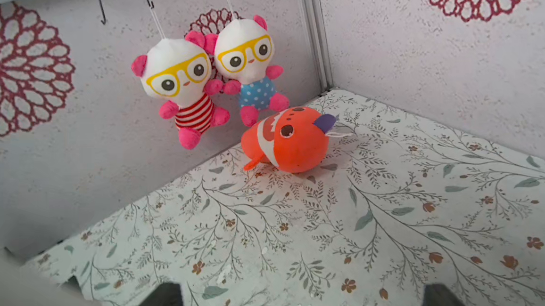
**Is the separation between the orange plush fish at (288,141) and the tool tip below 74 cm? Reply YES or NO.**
YES

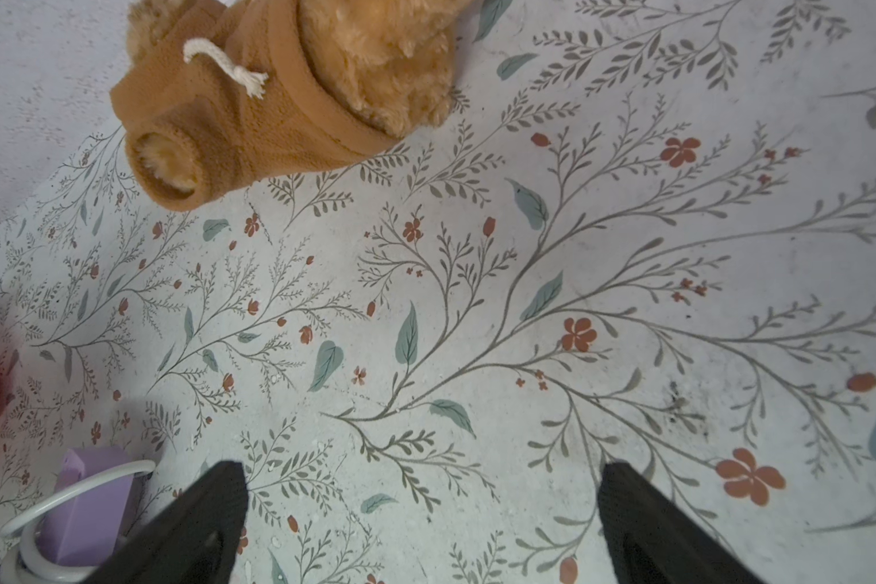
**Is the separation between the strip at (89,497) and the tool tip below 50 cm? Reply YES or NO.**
YES

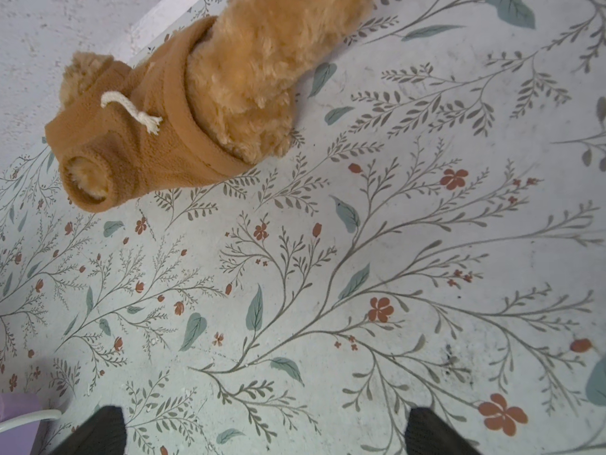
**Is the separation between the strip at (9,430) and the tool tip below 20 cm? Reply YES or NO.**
NO

